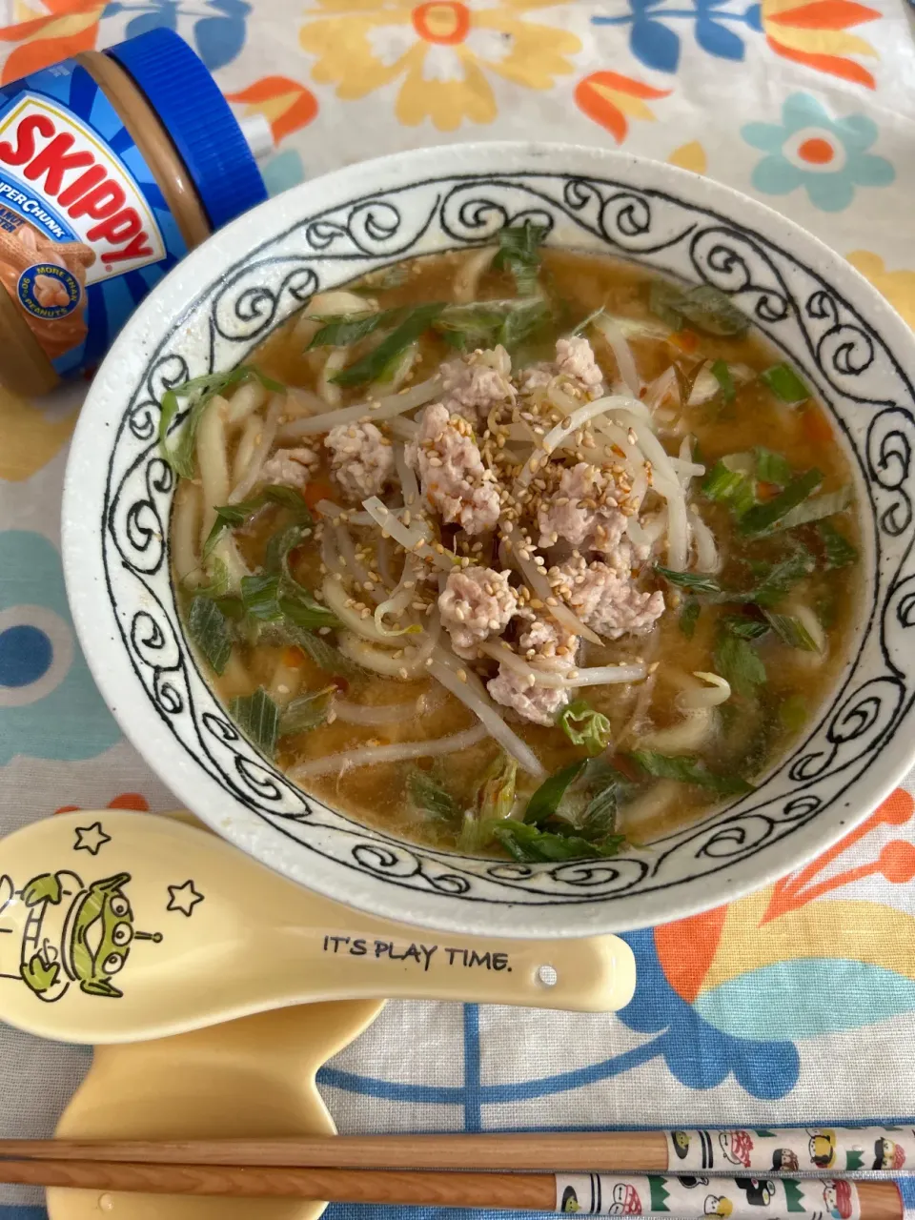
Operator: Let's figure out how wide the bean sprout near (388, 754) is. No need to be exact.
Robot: About 4 mm.
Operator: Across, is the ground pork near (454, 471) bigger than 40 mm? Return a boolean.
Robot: False
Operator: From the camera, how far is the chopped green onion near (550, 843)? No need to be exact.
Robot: About 302 mm.
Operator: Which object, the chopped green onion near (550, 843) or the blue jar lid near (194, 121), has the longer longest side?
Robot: The blue jar lid.
